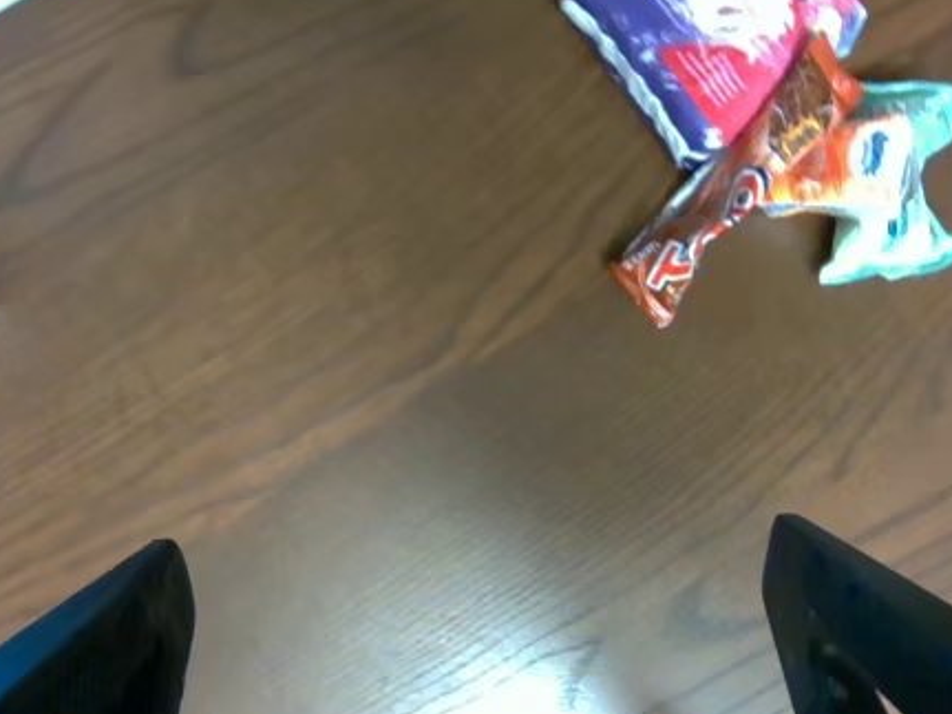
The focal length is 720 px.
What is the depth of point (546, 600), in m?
0.428
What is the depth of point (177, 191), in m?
0.447
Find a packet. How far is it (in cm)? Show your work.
Pixel: (816, 96)
Edge pixels: (634, 299), (840, 68)
Span in pixels = √((840 − 634)² + (299 − 68)²) = 310 px
Physical span ≈ 17.1 cm
Depth = focal length × physical span / span in pixels = 720 × 17.1 / 310 = 39.7 cm
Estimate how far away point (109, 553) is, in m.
0.428
